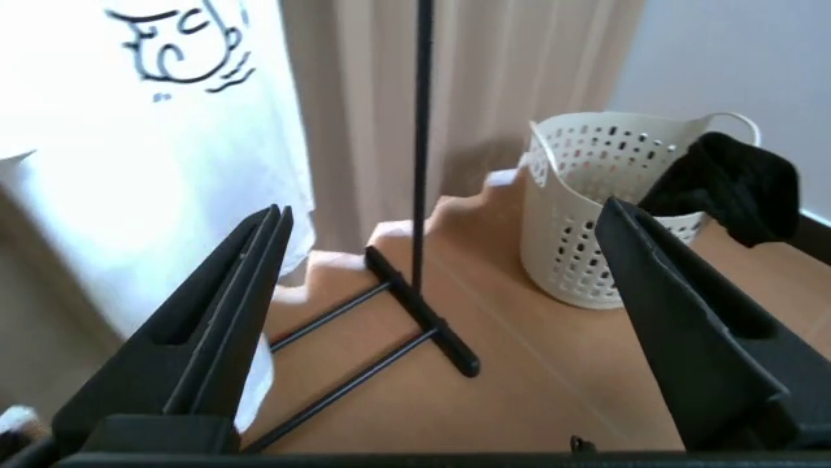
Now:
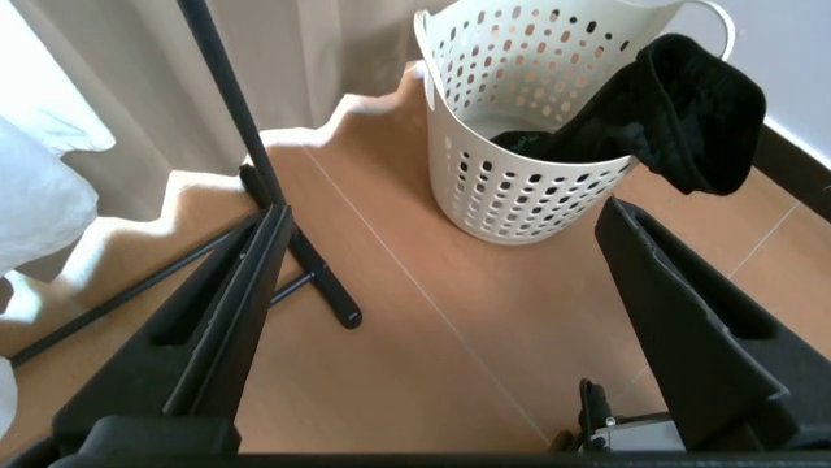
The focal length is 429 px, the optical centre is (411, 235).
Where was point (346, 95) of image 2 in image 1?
[442, 196]
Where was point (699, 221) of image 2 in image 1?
[761, 291]
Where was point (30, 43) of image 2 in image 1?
[301, 136]
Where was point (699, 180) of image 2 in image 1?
[762, 227]
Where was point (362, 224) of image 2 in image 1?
[467, 294]
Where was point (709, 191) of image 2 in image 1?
[772, 240]
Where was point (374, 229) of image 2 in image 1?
[478, 298]
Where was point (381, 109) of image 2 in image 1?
[468, 208]
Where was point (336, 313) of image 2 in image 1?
[456, 364]
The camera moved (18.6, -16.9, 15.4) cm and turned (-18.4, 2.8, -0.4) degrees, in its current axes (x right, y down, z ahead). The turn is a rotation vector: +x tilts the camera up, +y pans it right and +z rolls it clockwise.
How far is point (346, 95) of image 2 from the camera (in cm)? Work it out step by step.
In image 1: (442, 196)
Lens distortion: small
With the camera's turn undone = (442, 196) rotated by (18.4, -2.8, 0.4) degrees = (423, 48)
Parallax in x = 423 - 346 = 77 px
Pixels from centre = 423 - 411 = 12 px
Depth = (focal length * move right - pixels from centre * move ahead) / parallax = (429 * 18.6 - 12 * 15.4) / 77 = (7979.4 - 184.8) / 77 = 7794.6 / 77 = 101.2 cm
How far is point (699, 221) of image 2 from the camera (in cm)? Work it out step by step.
In image 1: (761, 291)
Lens distortion: small
With the camera's turn undone = (761, 291) rotated by (18.4, -2.8, 0.4) degrees = (730, 155)
Parallax in y = 155 - 221 = -66 px
Pixels from centre = 155 - 235 = -80 px
Depth = (focal length * move down - pixels from centre * move ahead) / parallax = (429 * (-16.9) - (-80) * 15.4) / (-66) = (-7250.1 - (-1232)) / (-66) = -6018.1 / (-66) = 91.2 cm
